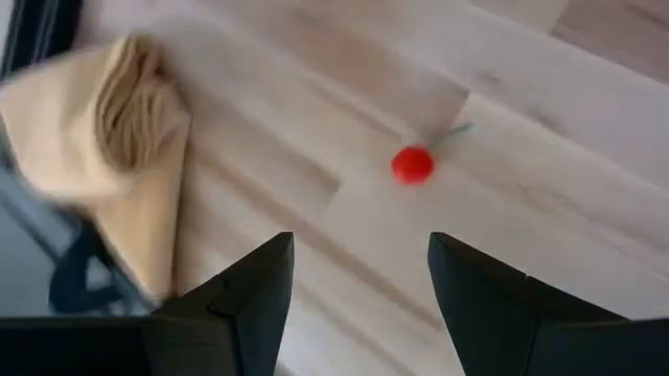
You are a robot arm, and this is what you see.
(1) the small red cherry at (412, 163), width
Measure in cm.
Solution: 2.5 cm
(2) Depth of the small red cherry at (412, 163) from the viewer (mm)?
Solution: 203 mm
